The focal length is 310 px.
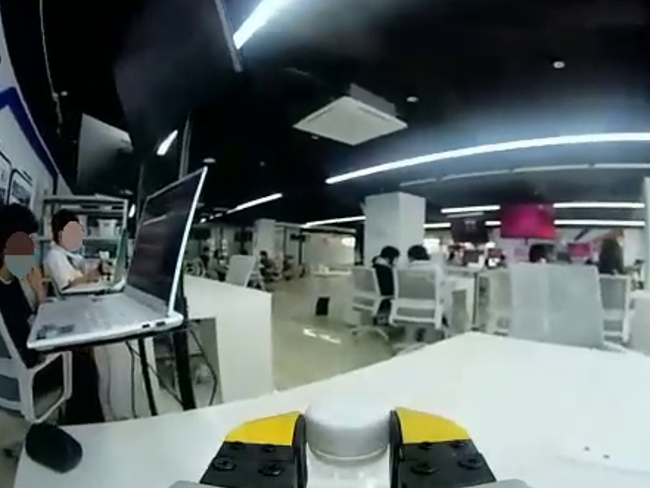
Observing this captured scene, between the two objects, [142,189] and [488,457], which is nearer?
[488,457]

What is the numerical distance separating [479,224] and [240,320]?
291.9 centimetres

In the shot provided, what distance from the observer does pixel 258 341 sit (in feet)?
6.294

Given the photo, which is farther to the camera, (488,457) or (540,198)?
(540,198)

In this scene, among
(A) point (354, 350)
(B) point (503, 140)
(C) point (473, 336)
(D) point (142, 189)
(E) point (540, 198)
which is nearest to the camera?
(C) point (473, 336)

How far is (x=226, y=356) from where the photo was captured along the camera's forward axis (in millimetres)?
1780

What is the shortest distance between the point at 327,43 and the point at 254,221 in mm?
3612

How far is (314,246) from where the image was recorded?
554.3 cm

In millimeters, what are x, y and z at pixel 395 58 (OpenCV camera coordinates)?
(609, -1719, 2452)

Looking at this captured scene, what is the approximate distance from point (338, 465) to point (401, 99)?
3.566 metres

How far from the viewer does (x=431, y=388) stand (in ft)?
1.692

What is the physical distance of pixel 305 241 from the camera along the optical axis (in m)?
5.532

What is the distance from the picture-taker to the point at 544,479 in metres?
0.206

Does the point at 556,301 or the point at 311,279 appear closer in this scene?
the point at 556,301

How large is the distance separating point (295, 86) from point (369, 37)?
105.5 cm

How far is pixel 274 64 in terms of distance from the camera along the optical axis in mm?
2640

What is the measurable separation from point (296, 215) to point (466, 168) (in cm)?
302.8

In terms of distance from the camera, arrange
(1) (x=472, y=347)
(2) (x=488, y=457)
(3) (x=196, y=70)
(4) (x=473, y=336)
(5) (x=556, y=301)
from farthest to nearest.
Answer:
(5) (x=556, y=301) → (4) (x=473, y=336) → (1) (x=472, y=347) → (3) (x=196, y=70) → (2) (x=488, y=457)

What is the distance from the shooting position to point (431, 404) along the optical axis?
448 millimetres

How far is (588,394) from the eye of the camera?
0.375 m

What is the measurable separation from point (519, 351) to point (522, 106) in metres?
3.216

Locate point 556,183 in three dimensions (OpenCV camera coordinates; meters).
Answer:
(3.955, -1.158, 4.269)

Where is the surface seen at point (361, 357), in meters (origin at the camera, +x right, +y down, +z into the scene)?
(0.355, 1.103, 2.895)
